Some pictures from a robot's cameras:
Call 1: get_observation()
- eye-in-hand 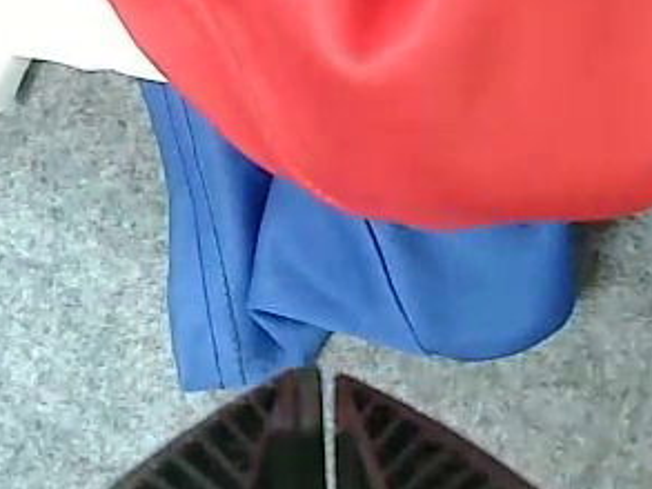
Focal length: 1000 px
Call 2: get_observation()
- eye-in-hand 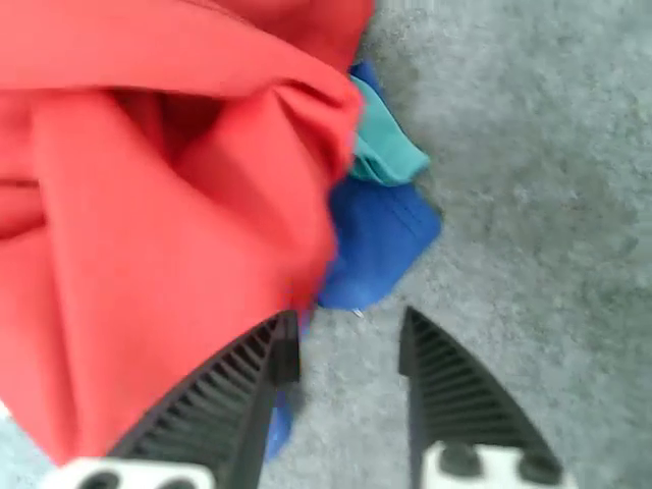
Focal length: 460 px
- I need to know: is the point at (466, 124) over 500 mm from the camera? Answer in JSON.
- {"result": false}
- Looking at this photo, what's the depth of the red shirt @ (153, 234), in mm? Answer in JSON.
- {"result_mm": 125}
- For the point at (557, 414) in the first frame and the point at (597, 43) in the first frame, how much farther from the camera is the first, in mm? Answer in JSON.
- {"result_mm": 122}
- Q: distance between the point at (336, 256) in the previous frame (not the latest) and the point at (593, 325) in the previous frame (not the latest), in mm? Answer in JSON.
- {"result_mm": 64}
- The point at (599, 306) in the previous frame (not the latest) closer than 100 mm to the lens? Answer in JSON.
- {"result": false}
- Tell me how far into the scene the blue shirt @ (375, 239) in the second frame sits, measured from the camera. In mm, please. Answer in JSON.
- {"result_mm": 216}
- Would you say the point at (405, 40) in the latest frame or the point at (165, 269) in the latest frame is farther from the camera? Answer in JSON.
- {"result": "point at (405, 40) in the latest frame"}
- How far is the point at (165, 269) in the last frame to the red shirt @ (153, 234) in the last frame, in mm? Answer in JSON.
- {"result_mm": 10}
